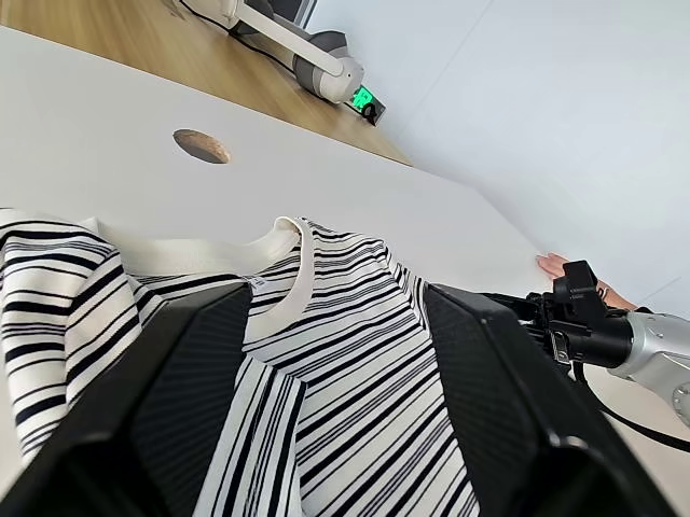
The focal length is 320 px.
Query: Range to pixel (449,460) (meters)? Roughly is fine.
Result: Somewhere near 0.21 m.
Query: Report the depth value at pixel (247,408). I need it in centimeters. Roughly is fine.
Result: Pixel (247,408) sits about 15 cm away.
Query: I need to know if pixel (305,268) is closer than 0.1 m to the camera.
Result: No
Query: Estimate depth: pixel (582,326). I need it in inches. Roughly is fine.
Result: About 11 in.
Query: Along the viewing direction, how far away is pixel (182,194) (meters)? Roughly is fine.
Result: Approximately 0.24 m.
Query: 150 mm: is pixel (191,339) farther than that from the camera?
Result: No
